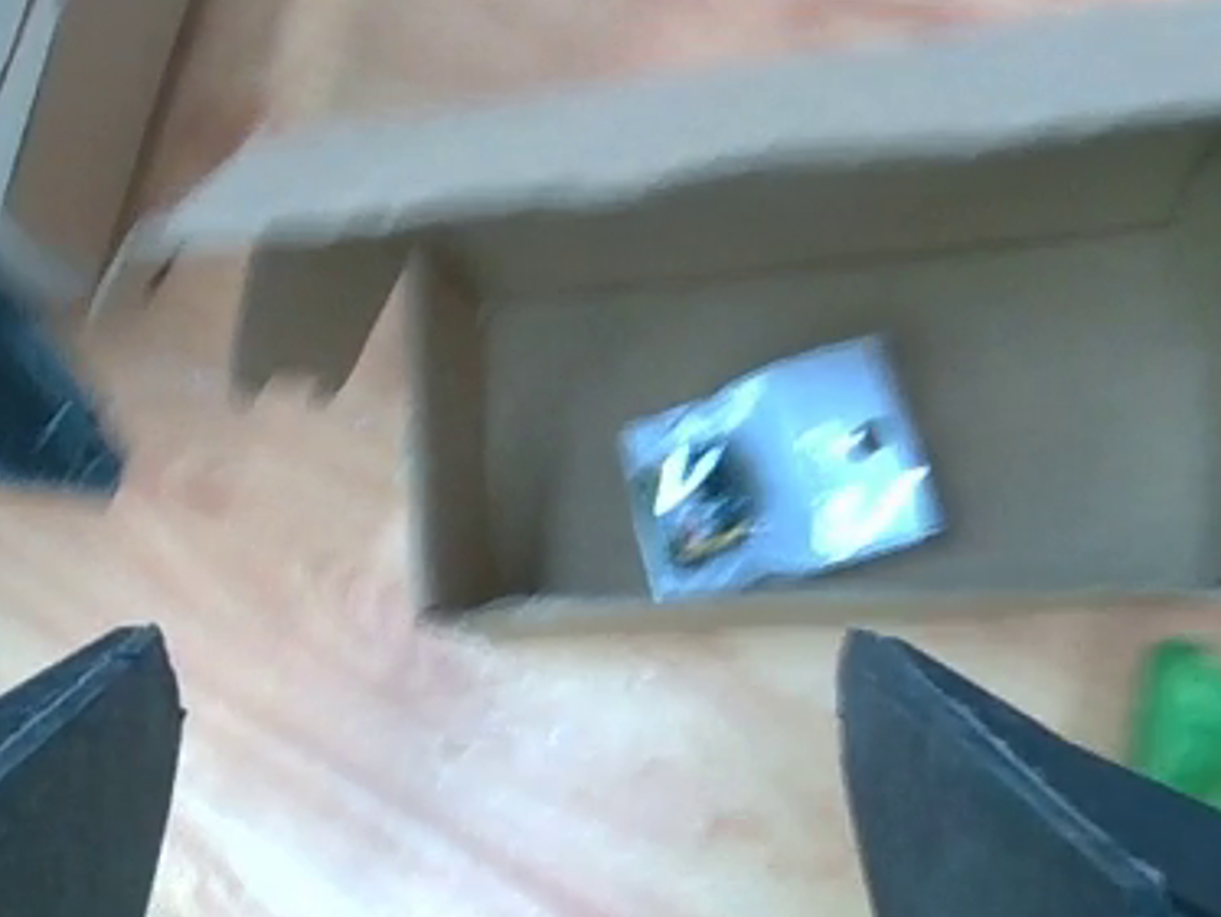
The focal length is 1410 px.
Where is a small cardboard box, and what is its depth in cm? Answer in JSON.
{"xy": [1036, 197], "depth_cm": 32.2}
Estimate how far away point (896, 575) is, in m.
0.33
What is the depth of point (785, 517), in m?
0.34
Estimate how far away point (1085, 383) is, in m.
0.33
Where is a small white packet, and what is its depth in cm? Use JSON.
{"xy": [778, 471], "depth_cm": 34.1}
